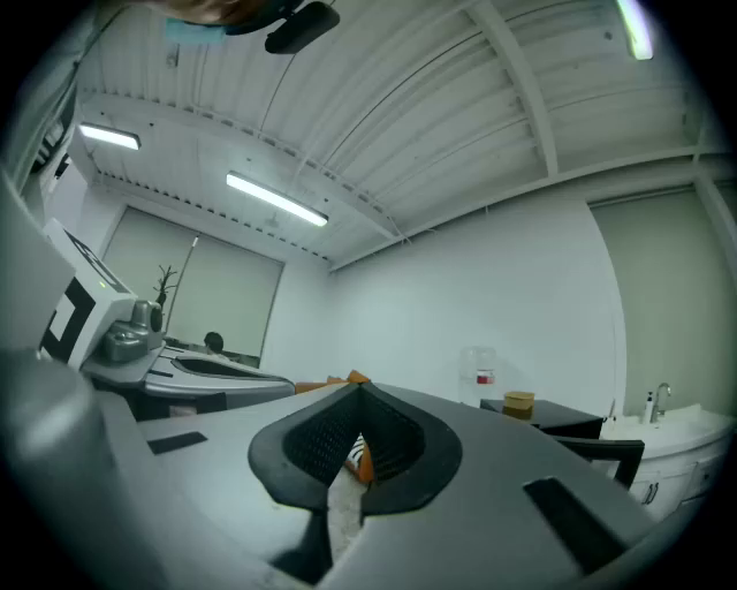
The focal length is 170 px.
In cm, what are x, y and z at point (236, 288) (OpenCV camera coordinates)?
(-221.0, -13.6, 259.3)

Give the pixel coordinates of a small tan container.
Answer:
(519,403)

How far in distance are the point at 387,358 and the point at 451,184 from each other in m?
2.019

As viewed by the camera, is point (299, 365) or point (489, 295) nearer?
point (489, 295)

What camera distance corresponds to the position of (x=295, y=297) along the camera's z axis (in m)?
3.122

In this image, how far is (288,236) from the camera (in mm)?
2823

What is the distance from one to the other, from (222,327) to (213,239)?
1535mm

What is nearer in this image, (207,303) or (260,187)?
(260,187)

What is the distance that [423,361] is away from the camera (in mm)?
1628

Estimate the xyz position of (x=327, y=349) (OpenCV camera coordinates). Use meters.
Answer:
(-0.682, 0.970, 3.048)

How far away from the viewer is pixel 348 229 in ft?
8.013

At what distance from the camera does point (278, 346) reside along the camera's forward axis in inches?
113.46

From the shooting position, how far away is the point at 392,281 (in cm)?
227.7

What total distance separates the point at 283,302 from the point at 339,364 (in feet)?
4.884

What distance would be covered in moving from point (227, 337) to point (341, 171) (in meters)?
3.015

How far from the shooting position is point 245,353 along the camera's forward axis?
103.03 inches

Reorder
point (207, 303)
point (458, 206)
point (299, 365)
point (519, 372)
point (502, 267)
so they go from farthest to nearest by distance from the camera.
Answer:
point (299, 365)
point (207, 303)
point (458, 206)
point (502, 267)
point (519, 372)

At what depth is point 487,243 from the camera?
1.411 m
